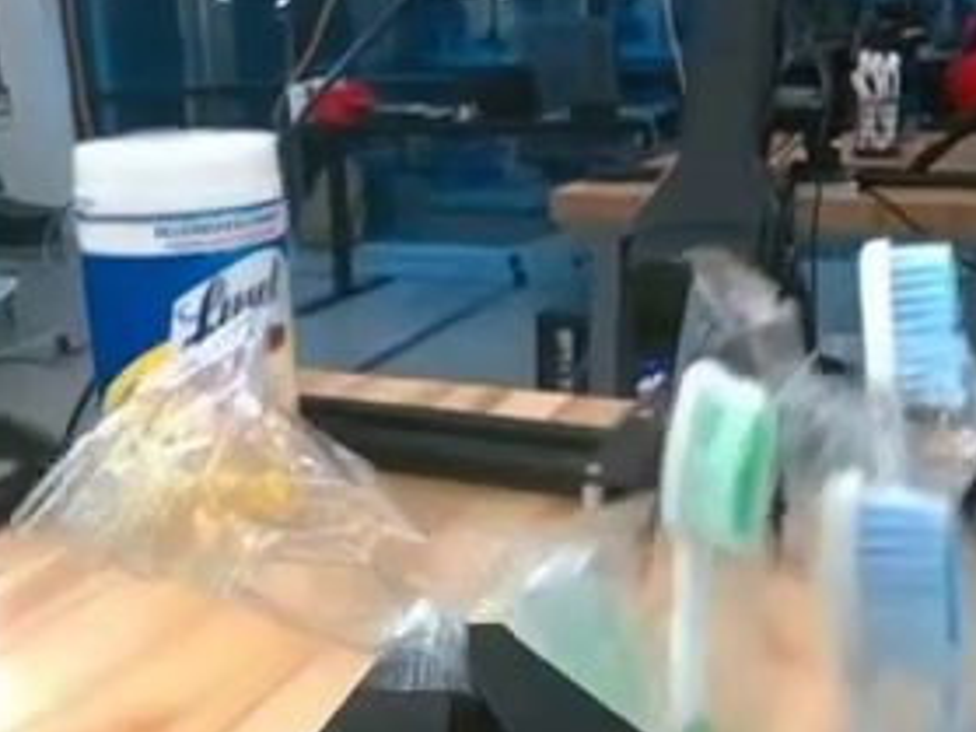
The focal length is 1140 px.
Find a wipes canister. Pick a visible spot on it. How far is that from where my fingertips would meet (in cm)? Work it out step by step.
Where the fingertips would meet: at (458, 654), depth ≈ 11.0 cm
Wipes canister: at (180, 187), depth ≈ 54.8 cm
Forward = object depth − fingertip depth = 54.8 − 11.0 = 43.8 cm
Right of the fingertips ≈ -9.4 cm
Down from the fingertips ≈ -14.9 cm
Straight-line distance = √(forward² + right² + down²) = √(43.8² + (-9.4)² + (-14.9)²) = 47.2 cm
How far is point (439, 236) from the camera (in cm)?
508.3
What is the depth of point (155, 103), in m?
5.205
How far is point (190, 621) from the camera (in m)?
0.538
